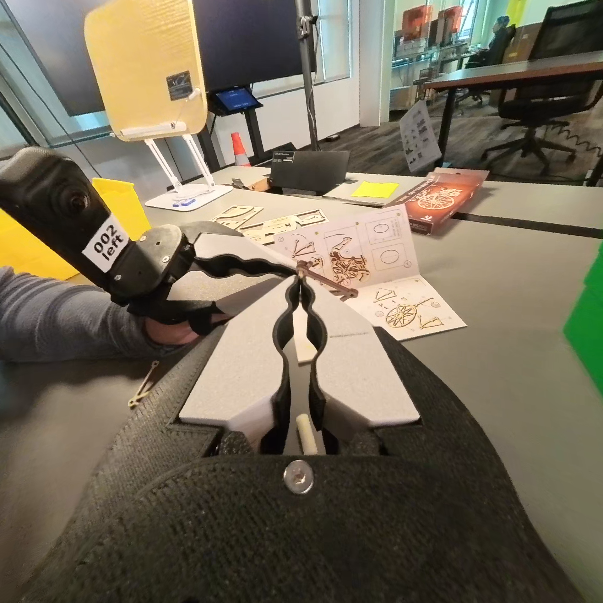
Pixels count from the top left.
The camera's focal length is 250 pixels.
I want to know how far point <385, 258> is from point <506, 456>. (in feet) They're about 0.7 feet apart.
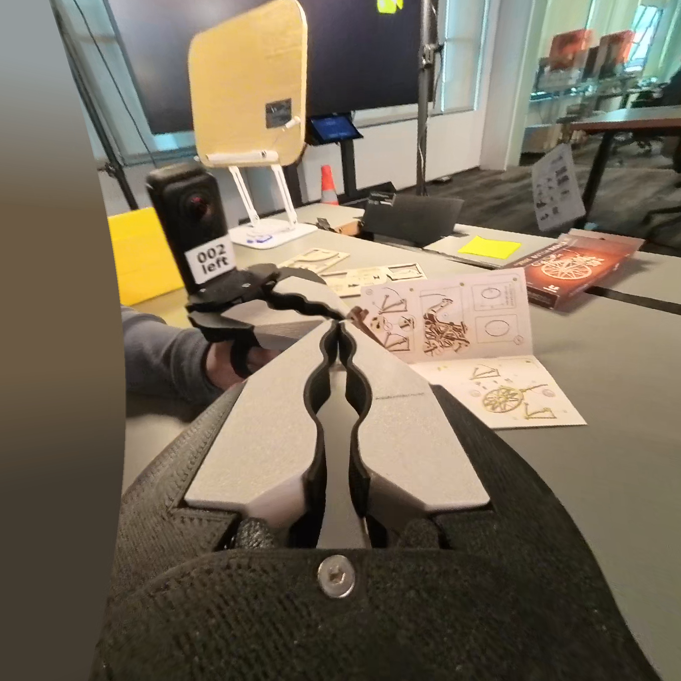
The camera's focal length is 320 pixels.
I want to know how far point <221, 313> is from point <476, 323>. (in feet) They're about 0.8 feet apart.
